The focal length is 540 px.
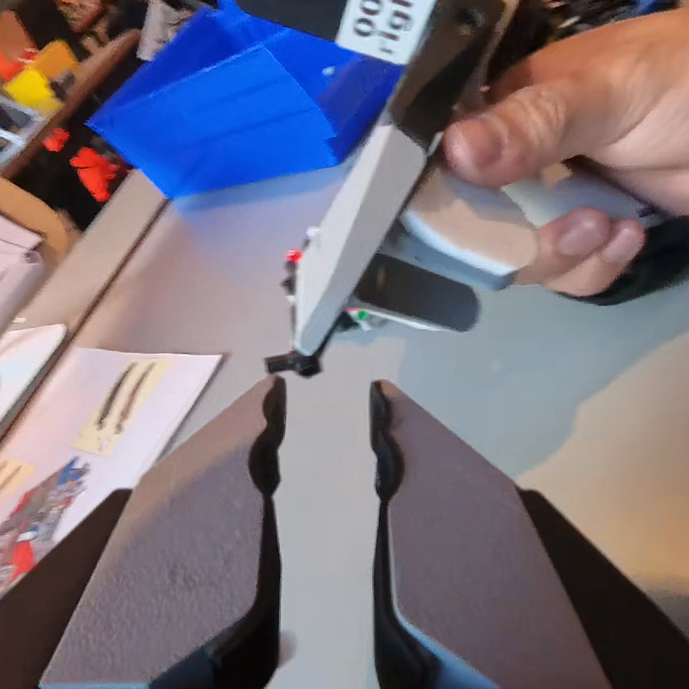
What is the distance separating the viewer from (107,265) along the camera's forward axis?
60.7 centimetres

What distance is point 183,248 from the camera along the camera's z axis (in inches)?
20.82

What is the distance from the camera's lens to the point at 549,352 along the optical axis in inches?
9.23

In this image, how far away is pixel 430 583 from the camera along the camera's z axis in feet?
0.237

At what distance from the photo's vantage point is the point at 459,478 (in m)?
0.095

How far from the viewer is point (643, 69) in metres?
0.181

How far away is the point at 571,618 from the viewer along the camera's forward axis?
67mm

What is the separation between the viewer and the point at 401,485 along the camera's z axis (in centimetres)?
9.4

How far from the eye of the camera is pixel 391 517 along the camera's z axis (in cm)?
8.5
